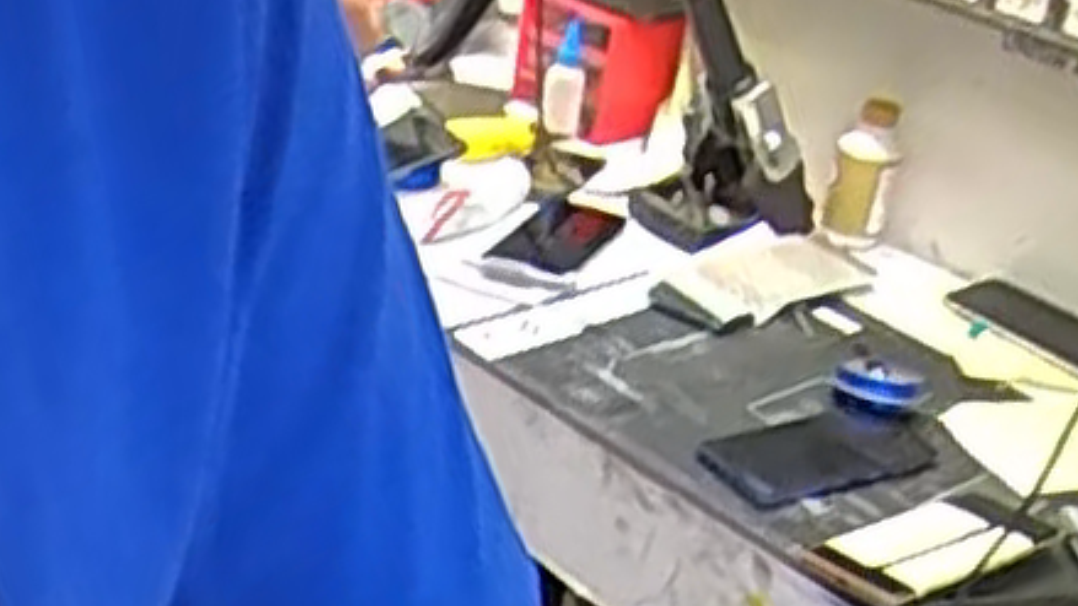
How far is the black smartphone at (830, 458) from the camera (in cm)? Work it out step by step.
Edge pixels: (715, 477), (920, 427)
Actual size across the view ~ 13.7 cm
Size in pixels = sqrt((920 - 715)**2 + (477 - 427)**2) = 211 px
Focal length ~ 1640 px
Distance from the camera = focal length * actual size / size in pixels = 1640 * 13.7 / 211 = 106.5 cm
